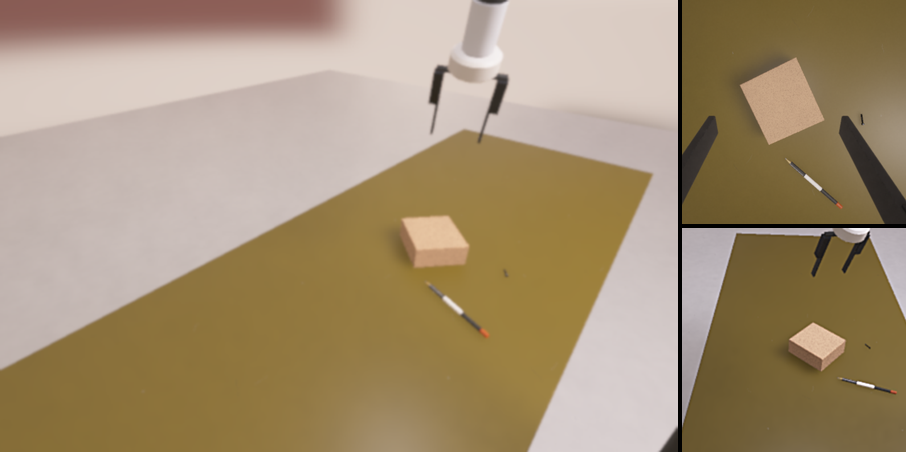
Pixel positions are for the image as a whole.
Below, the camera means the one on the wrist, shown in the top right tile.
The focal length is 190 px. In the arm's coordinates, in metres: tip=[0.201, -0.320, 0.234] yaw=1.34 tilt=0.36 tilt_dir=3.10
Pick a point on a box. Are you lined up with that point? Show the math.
Box: pixel (782, 101)
Going straight down, the gripper lands at: (787, 102)
Error right in the image: about -0.008 m
Error up in the image: about 0.002 m
Image right, in the arm's axes = (cos(yaw), sin(yaw)) = (cos(1.34), sin(1.34)) = (0.229, 0.973)
Image up, in the arm's axes = (-sin(yaw), cos(yaw)) = (-0.973, 0.229)
Move = error right * image right + error up * image up = -0.008 * (0.229, 0.973) + 0.002 * (-0.973, 0.229) = (-0.004, -0.007) m
New position = tip + move = (0.201, -0.320) + (-0.004, -0.007) = (0.197, -0.327) m
Distance to move = sqrt((-0.004)^2 + (-0.007)^2) = 0.008 m
Lined up (within 0.02 m)? 0.008 < 0.02, so yes
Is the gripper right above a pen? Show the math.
Pen: pixel (815, 184)
Going straight down, the gripper lands at: (787, 102)
Error right in the image: about 0.050 m
Error up in the image: about -0.152 m
Image right, in the arm's axes = (cos(yaw), sin(yaw)) = (cos(1.34), sin(1.34)) = (0.229, 0.973)
Image up, in the arm's axes = (-sin(yaw), cos(yaw)) = (-0.973, 0.229)
Move = error right * image right + error up * image up = 0.050 * (0.229, 0.973) + (-0.152) * (-0.973, 0.229) = (0.159, 0.014) m
New position = tip + move = (0.201, -0.320) + (0.159, 0.014) = (0.360, -0.306) m
Distance to move = sqrt(0.159^2 + 0.014^2) = 0.160 m
Lined up (within 0.02 m)? 0.160 >= 0.02, so no
